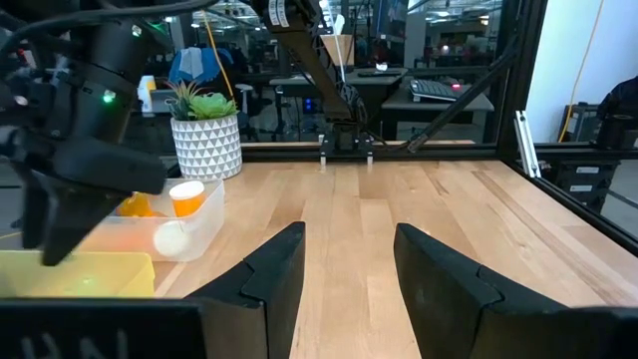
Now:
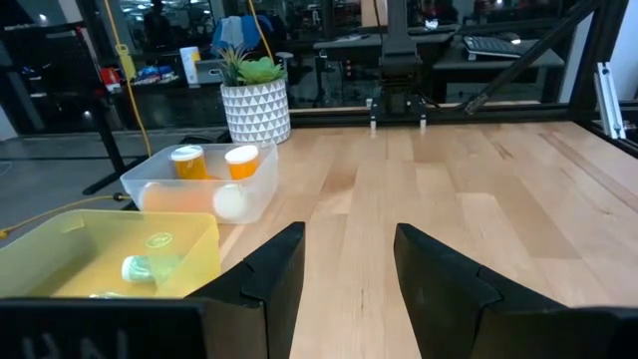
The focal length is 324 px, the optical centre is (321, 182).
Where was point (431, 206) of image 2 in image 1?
[371, 241]
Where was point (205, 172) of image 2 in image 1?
[149, 207]
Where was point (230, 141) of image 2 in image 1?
[179, 174]
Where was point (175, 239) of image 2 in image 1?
[108, 280]
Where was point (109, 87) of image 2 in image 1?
hidden
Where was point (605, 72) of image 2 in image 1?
[522, 119]
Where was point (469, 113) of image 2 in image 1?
[411, 151]
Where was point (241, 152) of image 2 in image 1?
[187, 187]
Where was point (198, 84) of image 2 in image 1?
[153, 113]
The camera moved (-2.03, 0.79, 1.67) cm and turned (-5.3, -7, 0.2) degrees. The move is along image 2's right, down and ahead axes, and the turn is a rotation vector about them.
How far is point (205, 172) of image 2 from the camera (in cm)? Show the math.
Same point in image 1: (149, 207)
Lens distortion: small
With the camera's turn undone = (149, 207) rotated by (5.3, 7, -0.2) degrees = (197, 177)
Disparity in x = 197 - 205 = -8 px, too small to triangulate
Depth by eye ≈ 49.9 cm
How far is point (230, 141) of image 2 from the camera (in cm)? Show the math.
Same point in image 1: (179, 174)
Lens distortion: small
With the camera's turn undone = (179, 174) rotated by (5.3, 7, -0.2) degrees = (223, 145)
Disparity in x = 223 - 230 = -7 px, too small to triangulate
Depth by eye ≈ 71.5 cm
